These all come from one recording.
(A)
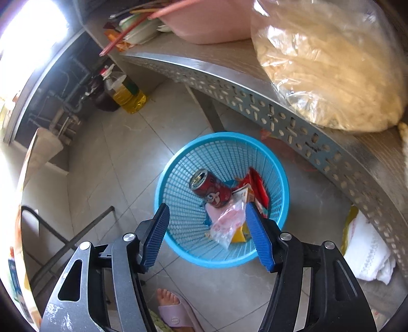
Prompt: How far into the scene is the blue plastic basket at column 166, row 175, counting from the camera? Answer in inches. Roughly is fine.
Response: roughly 13 in

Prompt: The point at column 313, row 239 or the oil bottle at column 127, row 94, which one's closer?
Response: the point at column 313, row 239

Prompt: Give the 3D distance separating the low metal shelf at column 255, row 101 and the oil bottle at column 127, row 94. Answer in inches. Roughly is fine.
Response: roughly 35 in

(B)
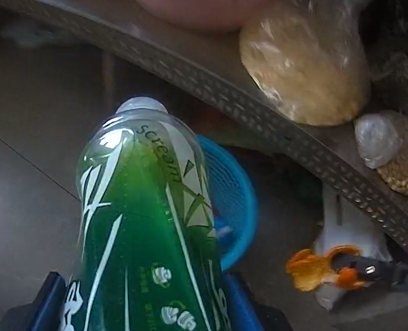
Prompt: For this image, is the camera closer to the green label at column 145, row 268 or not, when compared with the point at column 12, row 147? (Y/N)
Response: Y

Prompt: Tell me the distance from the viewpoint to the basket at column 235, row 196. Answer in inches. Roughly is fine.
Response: roughly 21 in

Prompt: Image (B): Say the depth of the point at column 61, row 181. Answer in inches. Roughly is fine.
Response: roughly 26 in

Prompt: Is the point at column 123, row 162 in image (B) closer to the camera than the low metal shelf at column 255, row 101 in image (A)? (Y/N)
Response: Y

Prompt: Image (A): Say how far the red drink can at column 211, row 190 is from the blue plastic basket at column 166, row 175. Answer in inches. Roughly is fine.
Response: roughly 4 in

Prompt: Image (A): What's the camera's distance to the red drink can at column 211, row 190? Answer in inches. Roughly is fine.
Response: roughly 14 in

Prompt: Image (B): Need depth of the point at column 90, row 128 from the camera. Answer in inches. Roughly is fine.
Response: roughly 29 in

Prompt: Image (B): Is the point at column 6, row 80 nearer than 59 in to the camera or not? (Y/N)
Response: Y

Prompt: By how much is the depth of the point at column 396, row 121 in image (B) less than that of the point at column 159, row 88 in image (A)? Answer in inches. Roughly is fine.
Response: 19 in

